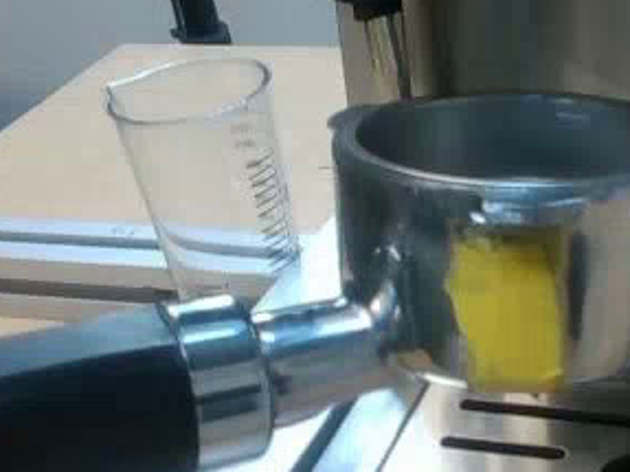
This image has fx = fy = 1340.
[request] Give me the range from the camera to the metal holder at pixel (512, 262). Reply in plain English.
[reply] Approximately 7.5 inches.
[request] Give me the range from the camera to the surface at (534, 23). Reply in plain English.
[reply] Approximately 12.5 inches.
[request] Give me the range from the camera to the surface at (110, 356). Reply in plain English.
[reply] Approximately 7.7 inches.
